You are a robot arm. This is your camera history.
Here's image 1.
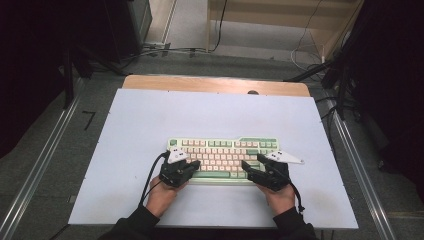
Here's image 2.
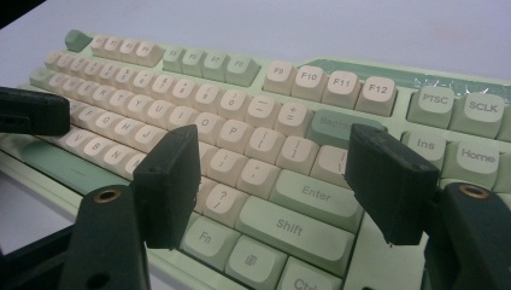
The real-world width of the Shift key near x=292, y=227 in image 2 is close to 1.7 cm.
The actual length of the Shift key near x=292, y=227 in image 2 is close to 4.9 cm.
